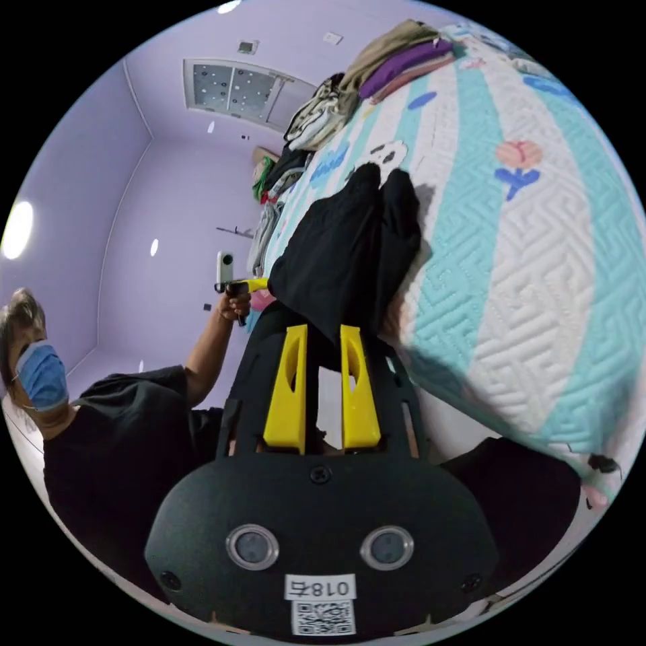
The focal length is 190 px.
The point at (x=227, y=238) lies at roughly 2.466 m from the camera.
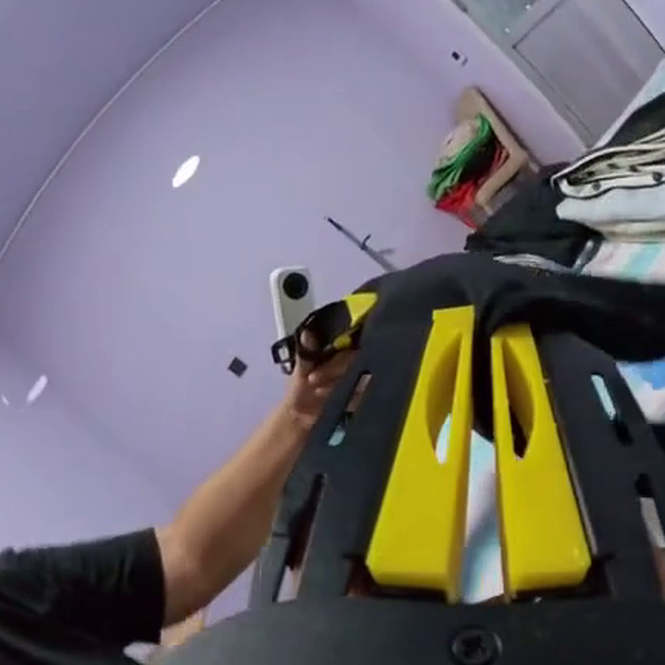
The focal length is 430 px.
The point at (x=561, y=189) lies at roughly 0.762 m from the camera.
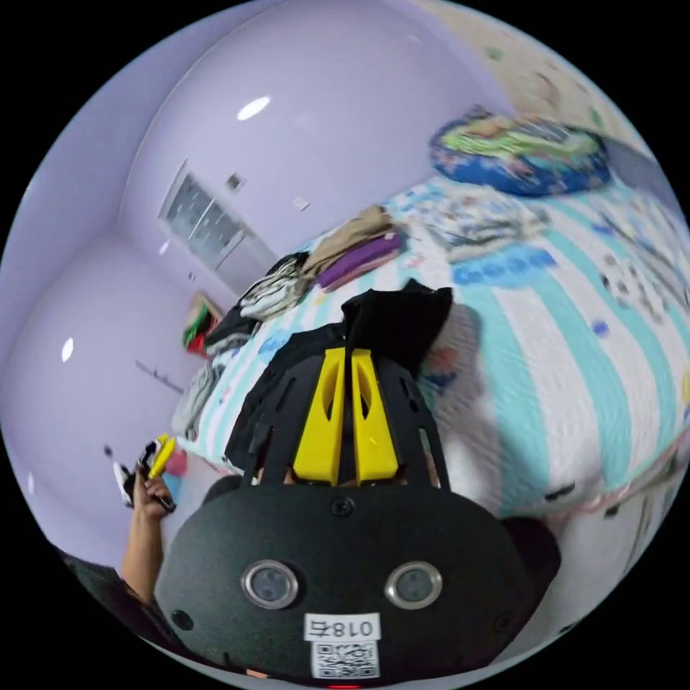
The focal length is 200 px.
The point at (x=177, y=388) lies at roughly 2.183 m from the camera.
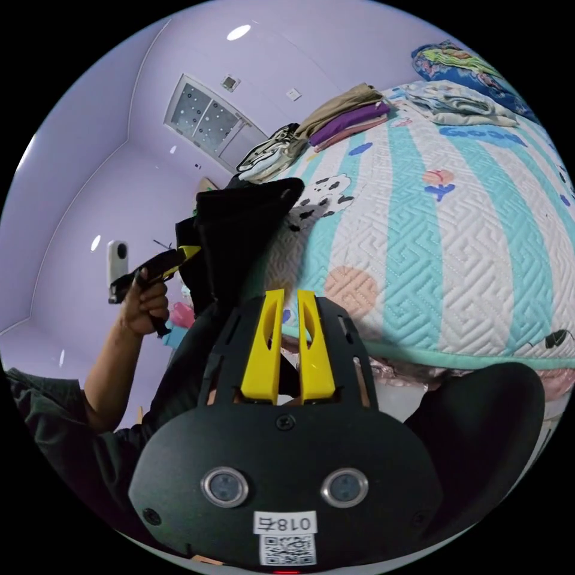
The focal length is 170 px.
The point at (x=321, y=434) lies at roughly 0.041 m from the camera.
